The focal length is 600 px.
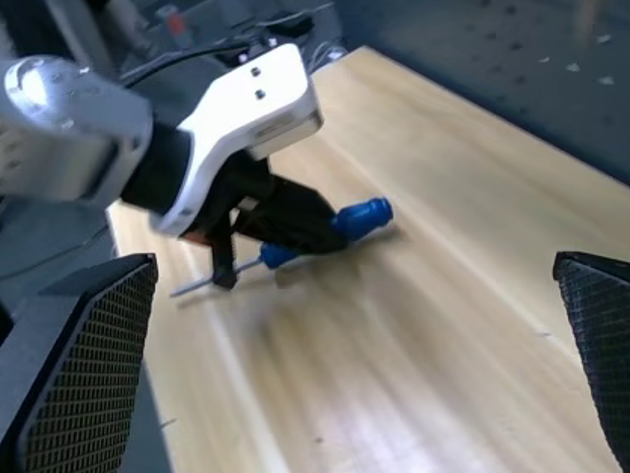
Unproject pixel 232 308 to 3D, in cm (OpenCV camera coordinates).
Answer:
(-5.4, 4.7, 39.2)

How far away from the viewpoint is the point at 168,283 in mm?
431

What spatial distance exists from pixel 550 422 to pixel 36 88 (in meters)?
0.277

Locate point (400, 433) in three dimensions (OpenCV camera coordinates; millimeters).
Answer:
(42, 96, 292)

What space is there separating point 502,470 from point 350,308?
128 mm

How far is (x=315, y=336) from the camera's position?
35.2 cm

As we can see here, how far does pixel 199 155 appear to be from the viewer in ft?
1.004

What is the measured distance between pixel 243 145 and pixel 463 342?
0.511 ft

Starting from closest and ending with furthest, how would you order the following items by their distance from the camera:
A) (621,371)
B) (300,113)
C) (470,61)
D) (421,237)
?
(621,371), (300,113), (421,237), (470,61)

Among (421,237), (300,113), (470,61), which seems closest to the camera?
(300,113)

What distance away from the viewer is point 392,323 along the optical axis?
341 millimetres

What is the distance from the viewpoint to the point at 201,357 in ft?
1.225

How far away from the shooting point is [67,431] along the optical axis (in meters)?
0.068

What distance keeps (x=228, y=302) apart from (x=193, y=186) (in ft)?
0.378

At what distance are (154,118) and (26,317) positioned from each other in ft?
0.826

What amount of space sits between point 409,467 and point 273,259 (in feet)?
0.533

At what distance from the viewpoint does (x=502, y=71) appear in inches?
18.31

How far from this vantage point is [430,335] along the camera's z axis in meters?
0.327

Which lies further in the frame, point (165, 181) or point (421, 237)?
point (421, 237)

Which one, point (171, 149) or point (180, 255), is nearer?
point (171, 149)

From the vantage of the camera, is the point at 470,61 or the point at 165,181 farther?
the point at 470,61

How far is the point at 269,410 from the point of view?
0.327 meters

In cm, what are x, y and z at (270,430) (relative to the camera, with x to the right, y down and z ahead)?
(-2.4, 10.3, 31.7)
